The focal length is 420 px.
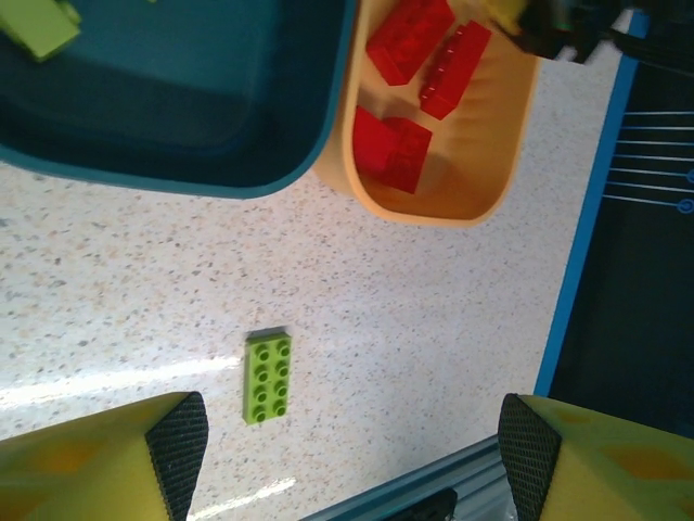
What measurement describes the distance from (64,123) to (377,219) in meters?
0.213

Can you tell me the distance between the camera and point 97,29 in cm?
19.8

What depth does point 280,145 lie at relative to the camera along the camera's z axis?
22.7 centimetres

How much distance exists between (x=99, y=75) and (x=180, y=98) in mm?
39

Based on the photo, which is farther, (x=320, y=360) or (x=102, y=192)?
(x=320, y=360)

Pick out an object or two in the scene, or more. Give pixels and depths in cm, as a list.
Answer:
- orange tray (476, 185): 33.2 cm
- teal tray (162, 130): 22.5 cm

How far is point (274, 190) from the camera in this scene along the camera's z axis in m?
0.205

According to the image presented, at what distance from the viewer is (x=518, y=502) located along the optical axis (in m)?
0.084

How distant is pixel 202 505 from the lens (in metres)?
0.305

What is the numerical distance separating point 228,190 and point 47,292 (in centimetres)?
11.4

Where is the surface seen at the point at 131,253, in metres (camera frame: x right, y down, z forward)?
(-0.120, -0.004, 0.235)

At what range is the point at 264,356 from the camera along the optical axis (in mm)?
292

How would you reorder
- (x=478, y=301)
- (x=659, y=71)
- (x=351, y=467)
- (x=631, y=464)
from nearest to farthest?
(x=631, y=464) → (x=351, y=467) → (x=478, y=301) → (x=659, y=71)

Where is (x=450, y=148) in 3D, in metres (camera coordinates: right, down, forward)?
(0.087, -0.093, 0.353)

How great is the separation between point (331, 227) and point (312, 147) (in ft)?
0.344

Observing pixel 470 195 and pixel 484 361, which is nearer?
pixel 470 195

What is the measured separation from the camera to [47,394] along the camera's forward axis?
0.227 meters

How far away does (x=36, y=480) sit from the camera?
0.189 ft
